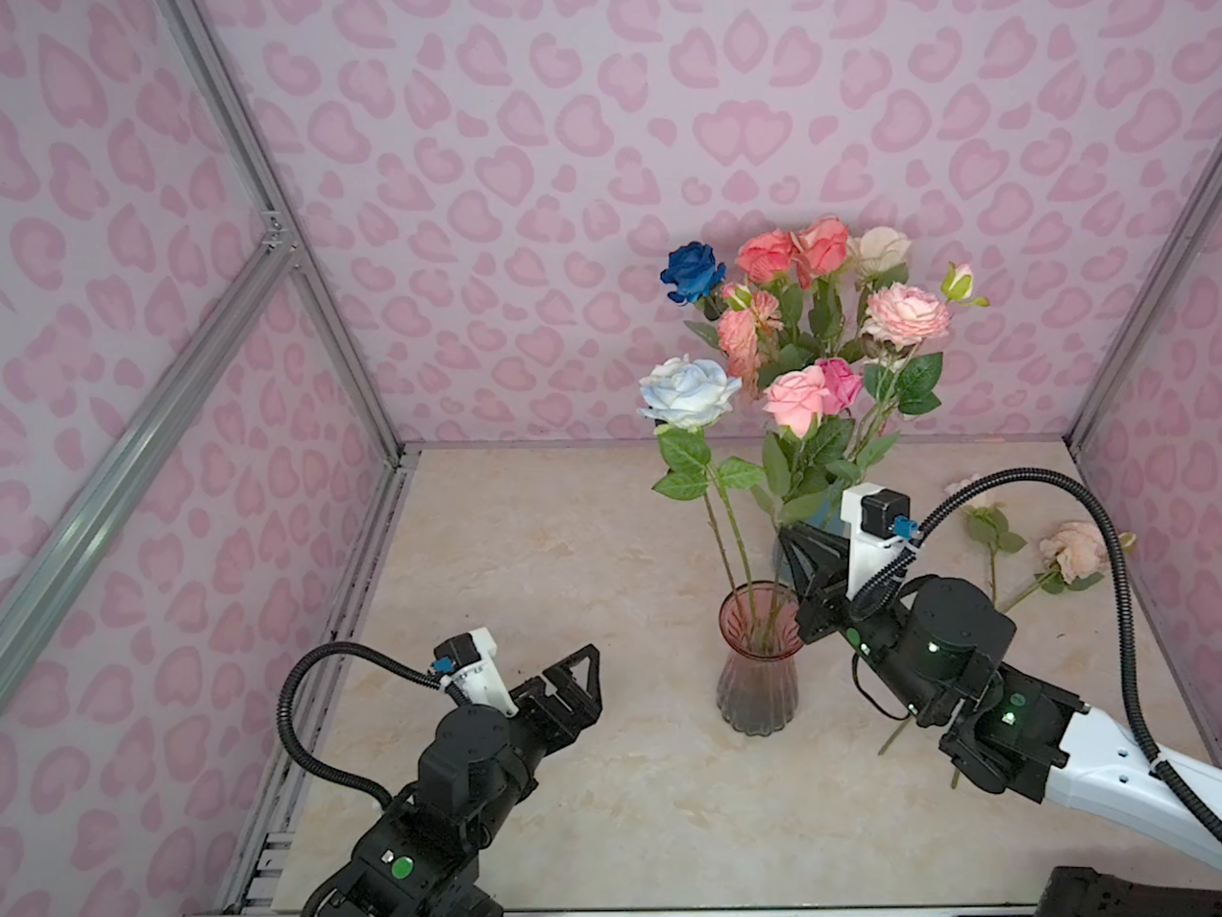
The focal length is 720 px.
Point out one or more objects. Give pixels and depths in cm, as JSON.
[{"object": "blue artificial rose", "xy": [695, 273], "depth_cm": 79.3}, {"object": "pink carnation spray stem", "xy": [742, 329], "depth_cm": 76.3}, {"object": "coral pink artificial rose", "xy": [764, 256], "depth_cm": 81.4}]
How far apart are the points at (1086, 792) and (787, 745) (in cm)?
44.5
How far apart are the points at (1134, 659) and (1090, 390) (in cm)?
79.5
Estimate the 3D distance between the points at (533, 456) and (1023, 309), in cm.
81.2
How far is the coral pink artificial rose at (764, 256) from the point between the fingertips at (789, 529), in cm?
33.3
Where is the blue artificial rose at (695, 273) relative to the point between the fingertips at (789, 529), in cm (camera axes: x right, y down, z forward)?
-9.0, -27.8, 11.3
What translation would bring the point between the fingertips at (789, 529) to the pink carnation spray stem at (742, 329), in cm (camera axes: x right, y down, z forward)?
-3.9, -20.9, 8.3
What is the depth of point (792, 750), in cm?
89.8
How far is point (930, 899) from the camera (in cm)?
79.3
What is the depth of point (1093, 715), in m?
0.519
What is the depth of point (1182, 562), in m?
1.026
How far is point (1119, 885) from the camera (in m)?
0.635
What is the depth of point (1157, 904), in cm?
58.9
